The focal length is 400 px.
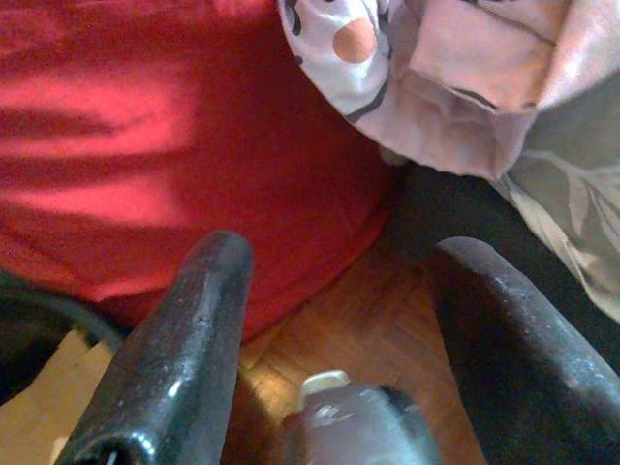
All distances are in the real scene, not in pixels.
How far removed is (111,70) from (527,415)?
214mm

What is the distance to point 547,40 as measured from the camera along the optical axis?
8.06 inches

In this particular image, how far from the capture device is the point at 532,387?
2.38 inches

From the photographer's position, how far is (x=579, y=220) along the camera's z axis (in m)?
0.325

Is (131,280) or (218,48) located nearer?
(218,48)

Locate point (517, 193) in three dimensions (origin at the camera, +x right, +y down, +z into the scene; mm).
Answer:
(190, -36, 351)

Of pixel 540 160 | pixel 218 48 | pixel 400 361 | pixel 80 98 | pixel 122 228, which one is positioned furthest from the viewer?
pixel 400 361

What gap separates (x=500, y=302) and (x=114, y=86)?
0.674 feet

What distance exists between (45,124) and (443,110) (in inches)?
8.93

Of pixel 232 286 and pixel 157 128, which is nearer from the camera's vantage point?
pixel 232 286

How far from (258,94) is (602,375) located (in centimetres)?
26.6

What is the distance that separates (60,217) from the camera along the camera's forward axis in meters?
0.235

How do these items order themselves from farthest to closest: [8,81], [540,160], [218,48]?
[540,160] > [218,48] > [8,81]

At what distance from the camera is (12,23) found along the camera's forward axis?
14.5 centimetres

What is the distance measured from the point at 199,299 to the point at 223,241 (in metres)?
0.027

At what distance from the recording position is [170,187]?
0.279m

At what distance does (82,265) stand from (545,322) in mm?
299

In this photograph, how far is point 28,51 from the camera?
0.515ft

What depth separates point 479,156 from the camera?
0.285 m

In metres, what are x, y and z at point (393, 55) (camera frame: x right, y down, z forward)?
(0.055, -0.118, 0.255)

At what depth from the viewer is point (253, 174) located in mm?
337

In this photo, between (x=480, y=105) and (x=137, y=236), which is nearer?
(x=480, y=105)

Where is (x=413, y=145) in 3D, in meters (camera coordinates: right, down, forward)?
(0.077, -0.065, 0.290)
